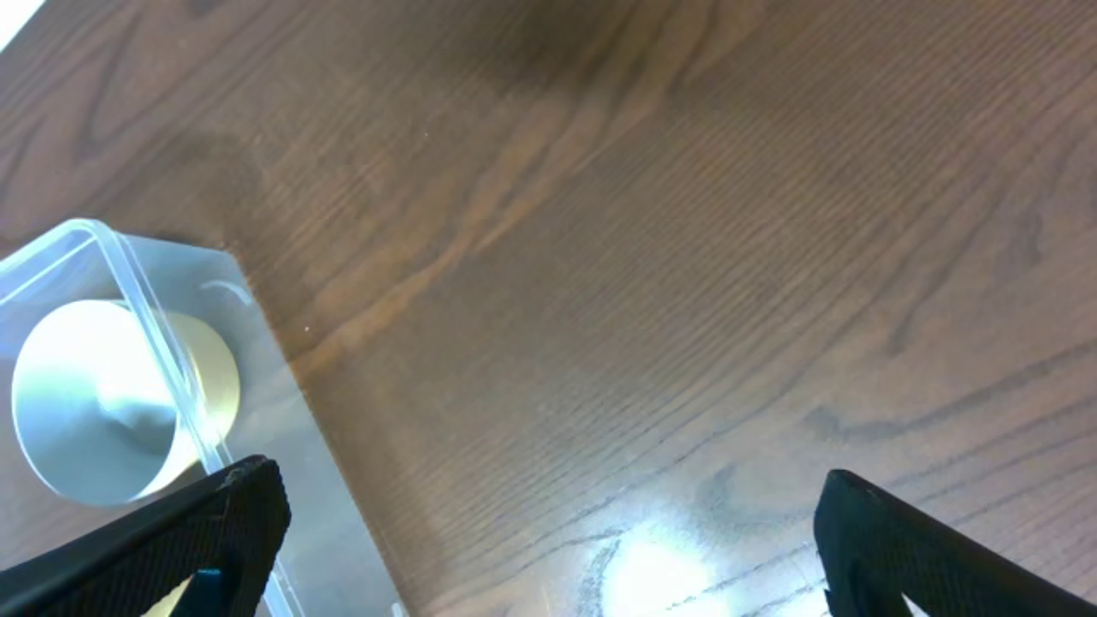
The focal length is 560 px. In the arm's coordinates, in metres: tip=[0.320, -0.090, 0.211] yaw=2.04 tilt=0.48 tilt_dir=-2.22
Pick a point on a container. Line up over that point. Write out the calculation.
Container: pixel (86, 263)
Going straight down, the gripper lands at: (633, 367)
Gap right in the image ≈ -0.293 m
Gap up in the image ≈ 0.057 m
Image right, in the arm's axes = (cos(yaw), sin(yaw)) = (cos(2.04), sin(2.04)) = (-0.452, 0.892)
Image up, in the arm's axes = (-sin(yaw), cos(yaw)) = (-0.892, -0.452)
Move = gap right × image right + gap up × image up = -0.293 × (-0.452, 0.892) + 0.057 × (-0.892, -0.452) = (0.082, -0.287) m
Goal = tip + move = (0.320, -0.090) + (0.082, -0.287) = (0.402, -0.377) m
Length of the move = √(0.082² + (-0.287)²) = 0.298 m
Lined up already (within 0.02 m)? 0.298 ≥ 0.02, so no
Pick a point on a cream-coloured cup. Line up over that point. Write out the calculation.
Cream-coloured cup: pixel (105, 436)
Going straight down, the gripper lands at: (633, 367)
Gap right in the image ≈ -0.334 m
Gap up in the image ≈ -0.051 m
Image right, in the arm's axes = (cos(yaw), sin(yaw)) = (cos(2.04), sin(2.04)) = (-0.452, 0.892)
Image up, in the arm's axes = (-sin(yaw), cos(yaw)) = (-0.892, -0.452)
Move = gap right × image right + gap up × image up = -0.334 × (-0.452, 0.892) + (-0.051) × (-0.892, -0.452) = (0.196, -0.275) m
Goal = tip + move = (0.320, -0.090) + (0.196, -0.275) = (0.516, -0.365) m
Length of the move = √(0.196² + (-0.275)²) = 0.338 m
Lined up already (within 0.02 m)? 0.338 ≥ 0.02, so no
